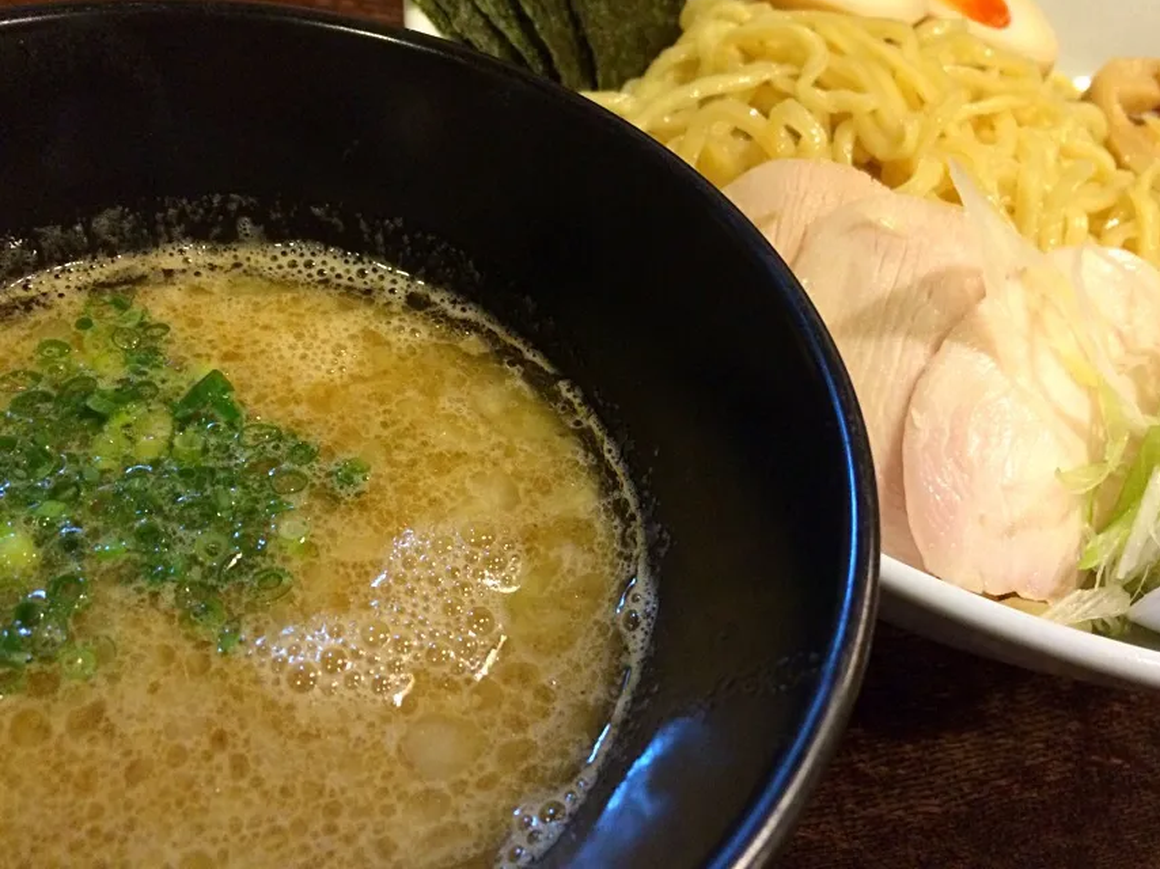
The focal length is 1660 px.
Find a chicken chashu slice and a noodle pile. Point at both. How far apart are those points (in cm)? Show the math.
Chicken chashu slice: at (872, 291), depth ~ 34.9 cm
Noodle pile: at (921, 128), depth ~ 39.6 cm
Offset across the image ~ 4.5 cm
Depth offset = 39.6 - 34.9 = 4.7 cm
Distance = sqrt(offset across the image**2 + depth offset**2) = sqrt(4.5**2 + 4.7**2) = 6.5 cm
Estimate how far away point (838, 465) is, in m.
0.260
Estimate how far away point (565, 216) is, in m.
0.303
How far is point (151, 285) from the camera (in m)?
0.321
